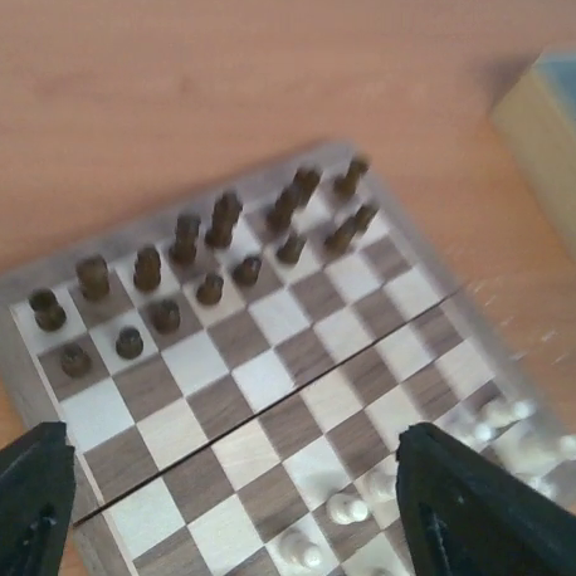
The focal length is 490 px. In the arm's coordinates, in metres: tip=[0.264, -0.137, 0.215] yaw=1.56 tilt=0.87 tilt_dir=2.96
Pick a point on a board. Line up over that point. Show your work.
Board: at (313, 362)
Going straight down, the gripper lands at: (170, 481)
Offset right in the image ≈ 0.084 m
Offset up in the image ≈ 0.068 m
Image right, in the arm's axes = (cos(yaw), sin(yaw)) = (cos(1.56), sin(1.56)) = (0.011, 1.000)
Image up, in the arm's axes = (-sin(yaw), cos(yaw)) = (-1.000, 0.011)
Move = offset right × image right + offset up × image up = 0.084 × (0.011, 1.000) + 0.068 × (-1.000, 0.011) = (-0.067, 0.085) m
Target = tip + move = (0.264, -0.137) + (-0.067, 0.085) = (0.197, -0.052) m
Distance to move = √((-0.067)² + 0.085²) = 0.108 m
Lined up to begin with (within 0.02 m)? 0.108 ≥ 0.02, so no
